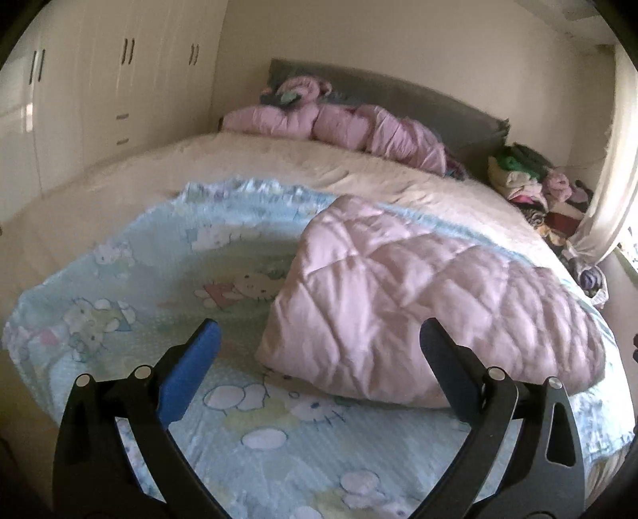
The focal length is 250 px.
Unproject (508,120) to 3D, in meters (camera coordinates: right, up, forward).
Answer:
(1.687, 1.198, 1.447)

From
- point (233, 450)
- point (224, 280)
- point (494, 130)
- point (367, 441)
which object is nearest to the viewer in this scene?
point (233, 450)

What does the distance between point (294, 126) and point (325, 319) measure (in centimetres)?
133.5

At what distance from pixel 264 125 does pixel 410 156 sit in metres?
0.829

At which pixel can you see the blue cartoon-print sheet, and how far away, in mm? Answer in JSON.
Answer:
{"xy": [131, 288], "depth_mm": 250}

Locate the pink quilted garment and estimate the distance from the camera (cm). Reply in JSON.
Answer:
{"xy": [418, 311], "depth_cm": 19.3}

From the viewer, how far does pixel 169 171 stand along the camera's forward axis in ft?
2.026

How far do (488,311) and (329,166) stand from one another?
0.817m

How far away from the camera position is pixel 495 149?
1535 mm

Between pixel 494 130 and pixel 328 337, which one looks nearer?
pixel 328 337

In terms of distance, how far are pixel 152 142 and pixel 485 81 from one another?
297.3 cm

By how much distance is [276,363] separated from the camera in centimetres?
16.4

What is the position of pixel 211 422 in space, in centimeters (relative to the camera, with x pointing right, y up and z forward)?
(-9.1, -14.2, 15.9)

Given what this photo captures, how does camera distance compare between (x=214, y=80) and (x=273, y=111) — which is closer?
(x=273, y=111)

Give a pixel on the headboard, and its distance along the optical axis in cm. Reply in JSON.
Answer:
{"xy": [399, 96], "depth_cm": 158.4}

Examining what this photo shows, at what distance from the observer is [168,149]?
2.745 feet

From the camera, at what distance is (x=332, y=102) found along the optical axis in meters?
1.376

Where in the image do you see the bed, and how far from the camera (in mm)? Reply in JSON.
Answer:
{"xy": [255, 168], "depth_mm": 746}

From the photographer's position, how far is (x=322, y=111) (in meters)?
1.265

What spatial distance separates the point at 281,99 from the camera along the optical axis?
126.0 cm

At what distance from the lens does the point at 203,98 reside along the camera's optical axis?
76.73 inches
